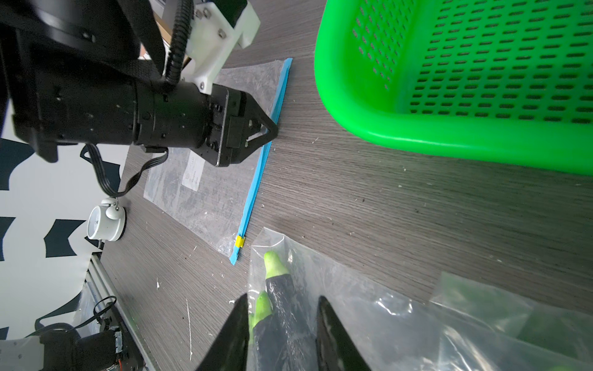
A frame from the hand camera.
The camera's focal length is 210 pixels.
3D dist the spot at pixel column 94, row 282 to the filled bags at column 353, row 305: 720 mm
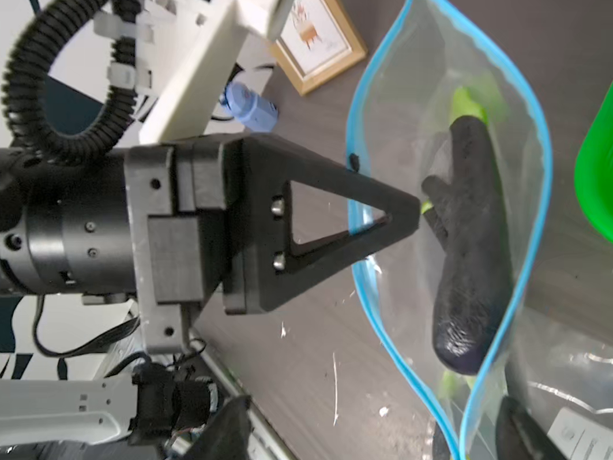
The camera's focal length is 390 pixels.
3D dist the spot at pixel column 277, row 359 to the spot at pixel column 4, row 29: 583 mm
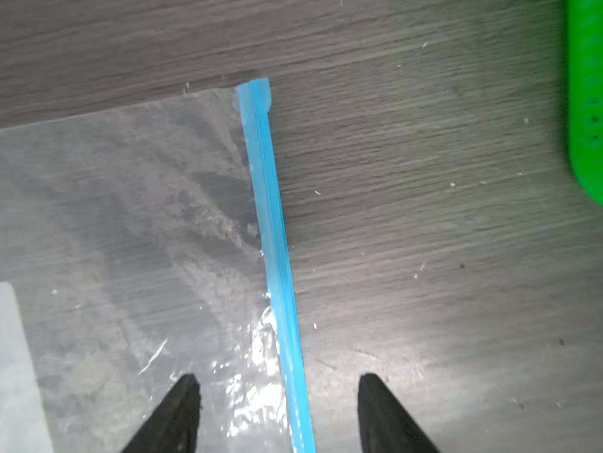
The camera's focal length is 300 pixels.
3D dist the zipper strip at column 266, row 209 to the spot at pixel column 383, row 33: 90 mm
